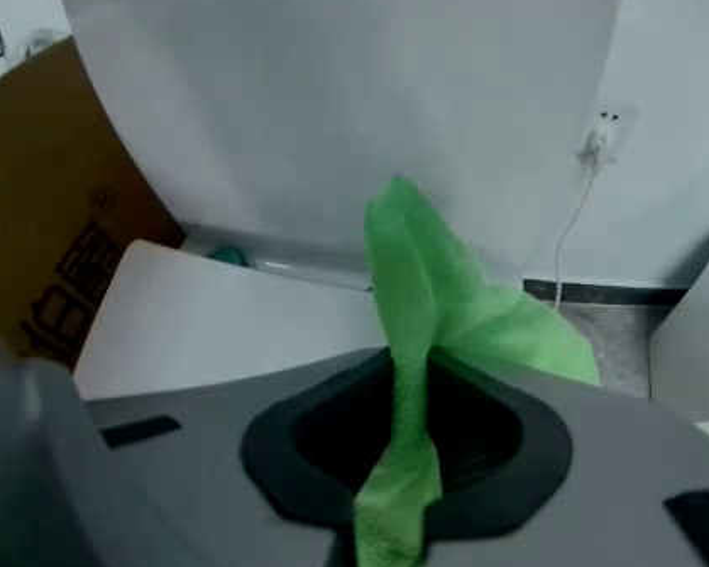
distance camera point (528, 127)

Approx. 7.8 centimetres.

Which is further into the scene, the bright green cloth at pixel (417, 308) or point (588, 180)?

Point (588, 180).

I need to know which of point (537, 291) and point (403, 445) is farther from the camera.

Point (537, 291).

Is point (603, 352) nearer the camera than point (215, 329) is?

No.

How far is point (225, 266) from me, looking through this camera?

Approx. 17.8 centimetres.

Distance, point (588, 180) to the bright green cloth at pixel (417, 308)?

Approx. 35.5 centimetres.

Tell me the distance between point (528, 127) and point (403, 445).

Approx. 15.1 centimetres.

